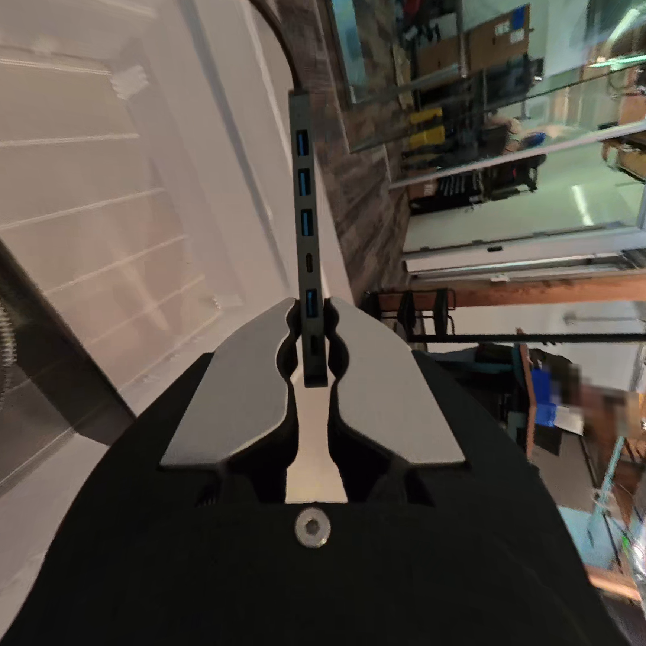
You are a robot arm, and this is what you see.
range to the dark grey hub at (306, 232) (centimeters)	12
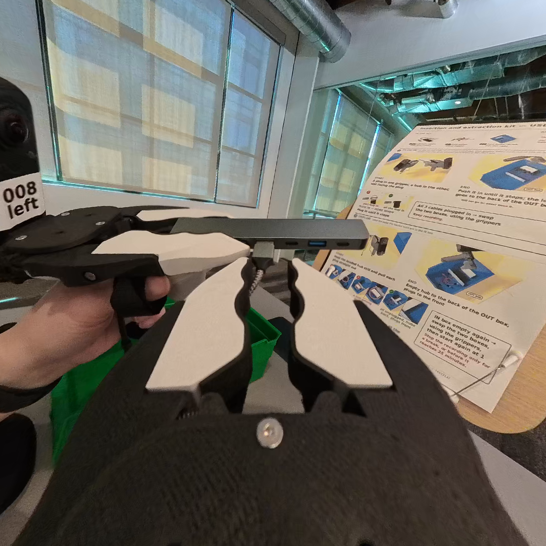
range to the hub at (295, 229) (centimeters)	16
